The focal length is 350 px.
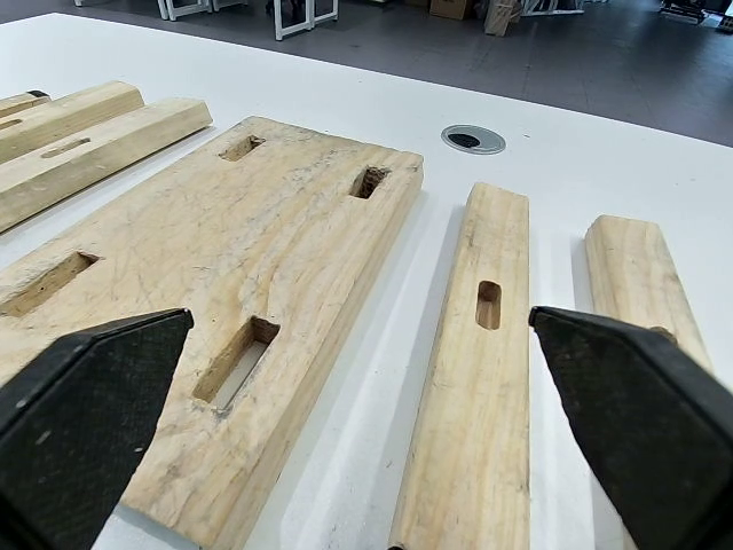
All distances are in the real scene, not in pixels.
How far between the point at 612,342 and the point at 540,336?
0.024m

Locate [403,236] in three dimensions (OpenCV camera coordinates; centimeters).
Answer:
(2.6, -3.8, 22.7)

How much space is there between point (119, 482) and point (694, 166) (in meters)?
0.471

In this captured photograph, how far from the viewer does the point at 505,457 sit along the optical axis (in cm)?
11.5

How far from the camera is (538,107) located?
397 mm

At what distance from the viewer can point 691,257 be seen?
23.4 centimetres

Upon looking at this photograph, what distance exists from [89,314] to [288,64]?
424 mm

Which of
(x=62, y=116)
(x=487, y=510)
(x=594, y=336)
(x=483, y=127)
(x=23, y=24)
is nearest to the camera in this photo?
(x=594, y=336)

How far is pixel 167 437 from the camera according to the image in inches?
4.20

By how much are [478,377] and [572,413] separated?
0.060 m

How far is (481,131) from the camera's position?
345 millimetres

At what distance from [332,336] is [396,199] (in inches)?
4.01

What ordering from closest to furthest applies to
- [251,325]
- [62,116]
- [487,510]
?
[487,510], [251,325], [62,116]

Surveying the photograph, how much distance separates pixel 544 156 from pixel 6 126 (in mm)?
425

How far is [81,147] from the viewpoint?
0.740 feet

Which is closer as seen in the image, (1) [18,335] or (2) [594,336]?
(2) [594,336]

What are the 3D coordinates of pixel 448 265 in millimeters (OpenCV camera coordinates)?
(51, -18, 211)

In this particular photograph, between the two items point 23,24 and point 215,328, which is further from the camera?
point 23,24

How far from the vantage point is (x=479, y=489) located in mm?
108

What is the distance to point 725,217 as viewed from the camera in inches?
10.70

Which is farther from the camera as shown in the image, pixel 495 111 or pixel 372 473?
pixel 495 111

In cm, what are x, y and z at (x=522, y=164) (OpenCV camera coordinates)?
(14.0, -11.5, 30.6)

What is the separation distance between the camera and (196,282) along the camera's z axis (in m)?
0.151
